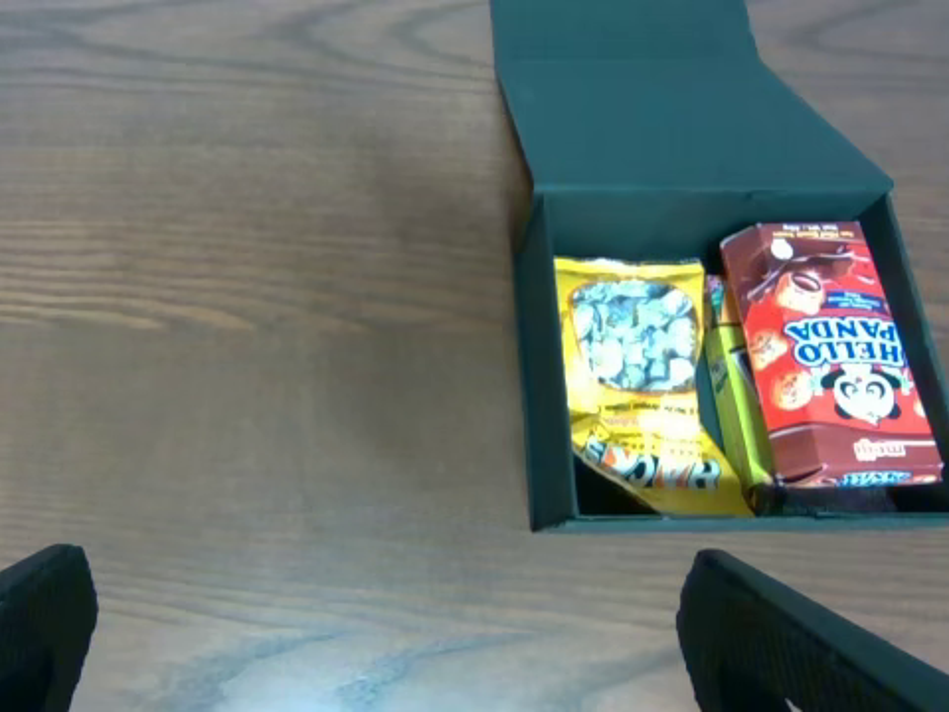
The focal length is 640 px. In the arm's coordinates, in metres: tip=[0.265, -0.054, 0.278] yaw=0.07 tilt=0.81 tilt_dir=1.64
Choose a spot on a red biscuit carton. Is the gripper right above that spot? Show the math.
Red biscuit carton: pixel (843, 414)
Going straight down, the gripper lands at: (380, 589)
Gap right in the picture ≈ 0.227 m
Gap up in the picture ≈ 0.081 m
Picture right, in the arm's axes = (cos(yaw), sin(yaw)) = (cos(0.07), sin(0.07)) = (0.998, 0.070)
Picture up, in the arm's axes = (-sin(yaw), cos(yaw)) = (-0.070, 0.998)
Move = gap right × picture right + gap up × picture up = 0.227 × (0.998, 0.070) + 0.081 × (-0.070, 0.998) = (0.221, 0.097) m
Goal = tip + move = (0.265, -0.054) + (0.221, 0.097) = (0.486, 0.043) m
Length of the move = √(0.221² + 0.097²) = 0.241 m
Lined up (within 0.02 m)? 0.241 ≥ 0.02, so no
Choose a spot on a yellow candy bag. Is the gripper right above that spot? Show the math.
Yellow candy bag: pixel (633, 305)
Going straight down, the gripper lands at: (380, 589)
Gap right in the picture ≈ 0.151 m
Gap up in the picture ≈ 0.160 m
Picture right, in the arm's axes = (cos(yaw), sin(yaw)) = (cos(0.07), sin(0.07)) = (0.998, 0.070)
Picture up, in the arm's axes = (-sin(yaw), cos(yaw)) = (-0.070, 0.998)
Move = gap right × picture right + gap up × picture up = 0.151 × (0.998, 0.070) + 0.160 × (-0.070, 0.998) = (0.139, 0.170) m
Goal = tip + move = (0.265, -0.054) + (0.139, 0.170) = (0.404, 0.116) m
Length of the move = √(0.139² + 0.170²) = 0.220 m
Lined up (within 0.02 m)? 0.220 ≥ 0.02, so no
